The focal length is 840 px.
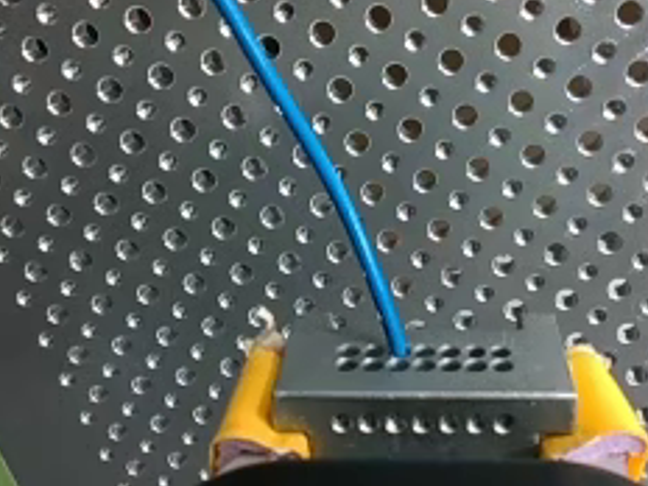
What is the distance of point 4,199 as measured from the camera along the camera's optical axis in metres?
0.337

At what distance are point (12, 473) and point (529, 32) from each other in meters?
0.298

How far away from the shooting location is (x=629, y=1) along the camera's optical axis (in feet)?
0.880

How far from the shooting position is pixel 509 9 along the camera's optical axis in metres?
0.274

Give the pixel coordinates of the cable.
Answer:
(289, 113)

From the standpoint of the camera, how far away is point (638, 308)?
1.022 ft

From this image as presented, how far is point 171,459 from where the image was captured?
38.1cm

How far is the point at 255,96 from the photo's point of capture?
0.301m

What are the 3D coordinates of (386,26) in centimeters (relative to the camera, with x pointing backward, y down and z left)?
(-28.6, -7.4, -2.1)

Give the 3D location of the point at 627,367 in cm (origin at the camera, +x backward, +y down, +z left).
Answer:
(-32.3, 4.9, -12.0)

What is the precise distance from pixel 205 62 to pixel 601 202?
150 mm

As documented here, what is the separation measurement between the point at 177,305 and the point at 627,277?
177mm

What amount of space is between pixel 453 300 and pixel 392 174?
0.057 meters

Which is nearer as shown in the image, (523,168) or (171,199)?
(523,168)

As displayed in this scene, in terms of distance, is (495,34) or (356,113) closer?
(495,34)

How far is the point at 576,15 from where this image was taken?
10.66 inches

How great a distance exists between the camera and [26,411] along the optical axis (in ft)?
1.252

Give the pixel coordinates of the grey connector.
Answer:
(420, 389)

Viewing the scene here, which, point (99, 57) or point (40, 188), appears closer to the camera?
point (99, 57)
